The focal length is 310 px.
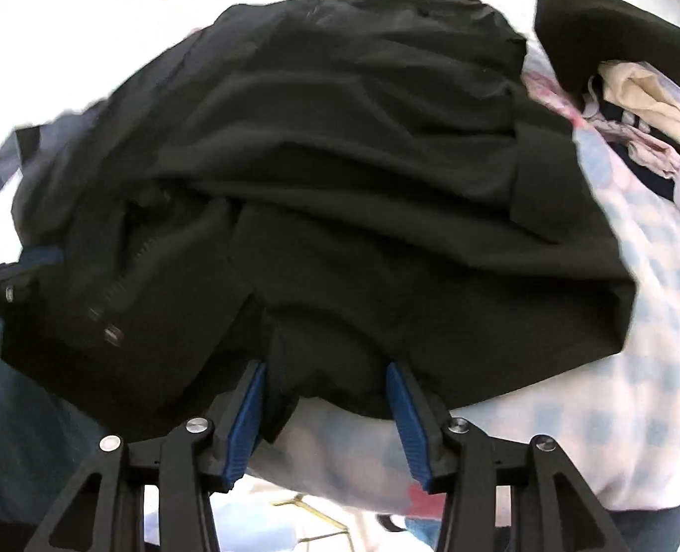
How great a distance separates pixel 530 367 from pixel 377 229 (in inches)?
3.59

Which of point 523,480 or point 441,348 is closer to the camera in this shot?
point 523,480

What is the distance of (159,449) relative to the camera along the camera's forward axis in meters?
0.065

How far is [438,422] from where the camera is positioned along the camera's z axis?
0.261 feet

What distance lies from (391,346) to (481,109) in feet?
0.468

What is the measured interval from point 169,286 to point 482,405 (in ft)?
0.510

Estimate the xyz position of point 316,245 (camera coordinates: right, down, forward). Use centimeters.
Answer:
(-1.0, -1.4, 13.7)

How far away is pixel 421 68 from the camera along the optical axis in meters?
0.155

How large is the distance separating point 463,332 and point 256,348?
8.9 cm

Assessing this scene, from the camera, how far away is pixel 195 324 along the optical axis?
0.130 metres

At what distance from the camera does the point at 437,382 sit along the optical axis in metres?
0.119

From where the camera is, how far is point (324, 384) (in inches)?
4.71

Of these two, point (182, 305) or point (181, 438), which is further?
point (182, 305)

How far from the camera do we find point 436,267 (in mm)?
130

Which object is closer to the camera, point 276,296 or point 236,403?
point 236,403

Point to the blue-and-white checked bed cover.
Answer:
(650,363)

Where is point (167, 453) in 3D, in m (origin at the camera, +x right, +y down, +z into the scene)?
(-0.044, 0.045, 0.059)

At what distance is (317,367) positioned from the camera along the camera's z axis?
0.119 metres
